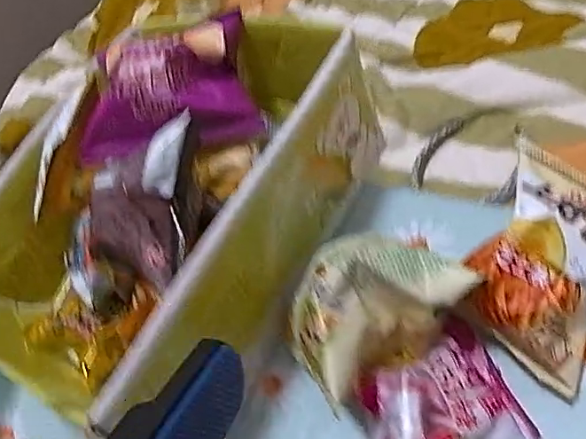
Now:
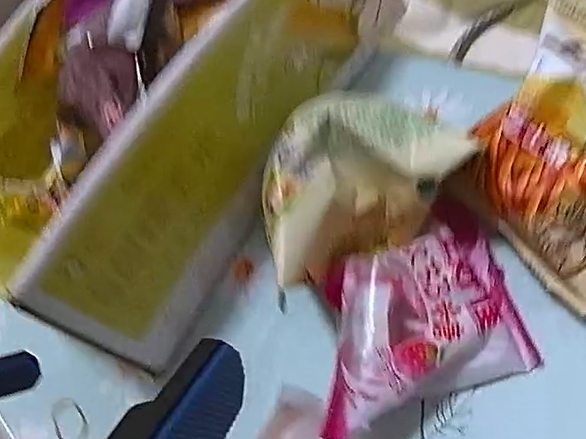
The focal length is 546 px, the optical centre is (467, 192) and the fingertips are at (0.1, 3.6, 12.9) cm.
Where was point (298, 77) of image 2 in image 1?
[309, 218]
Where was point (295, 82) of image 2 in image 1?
[307, 222]
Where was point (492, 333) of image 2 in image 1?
[499, 418]
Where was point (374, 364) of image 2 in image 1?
out of view
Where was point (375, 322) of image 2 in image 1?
[410, 420]
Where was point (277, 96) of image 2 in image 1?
[293, 236]
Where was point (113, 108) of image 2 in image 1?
[156, 252]
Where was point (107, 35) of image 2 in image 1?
[142, 184]
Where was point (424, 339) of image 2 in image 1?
[451, 430]
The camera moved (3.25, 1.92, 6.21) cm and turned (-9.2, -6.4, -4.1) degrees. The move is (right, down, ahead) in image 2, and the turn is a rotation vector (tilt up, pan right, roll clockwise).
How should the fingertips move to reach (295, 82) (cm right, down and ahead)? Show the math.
Match in image 1: (307, 222)
Lens distortion: small
Without the rotation = (307, 222) rotated by (9.2, 6.4, 4.1) degrees = (372, 125)
Parallax in x = 372 - 295 = 77 px
Pixels from centre = 372 - 467 = -95 px
Depth = (focal length * move right - pixels from centre * move ahead) / parallax = (546 * 3.25 - (-95) * 6.21) / 77 = (1774.5 - (-589.95)) / 77 = 2364.45 / 77 = 30.7 cm
Right of the camera ≈ -10.1 cm
Down from the camera ≈ -6.5 cm
Offset = (right, down, depth) - fingertips = (-10.1, -6.5, 30.7) - (0.1, 3.6, 12.9) = (-10.2, -10.1, 17.8) cm
Between the fingers? no
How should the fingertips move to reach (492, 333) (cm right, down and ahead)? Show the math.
Match in image 1: (499, 418)
Lens distortion: significant, but it mostly cancels in the depth
Without the rotation = (499, 418) rotated by (9.2, 6.4, 4.1) degrees = (545, 327)
Parallax in x = 545 - 492 = 53 px
Pixels from centre = 545 - 467 = 78 px
Depth = (focal length * move right - pixels from centre * move ahead) / parallax = (546 * 3.25 - 78 * 6.21) / 53 = (1774.5 - 484.38) / 53 = 1290.12 / 53 = 24.3 cm
Right of the camera = (x - centre x) * depth / focal length = (492 - 467) * 24.3 / 546 = 1.1 cm
Down from the camera = (y - centre y) * depth / focal length = (333 - 192) * 24.3 / 546 = 6.3 cm
Offset = (right, down, depth) - fingertips = (1.1, 6.3, 24.3) - (0.1, 3.6, 12.9) = (1.0, 2.7, 11.4) cm
Between the fingers? no
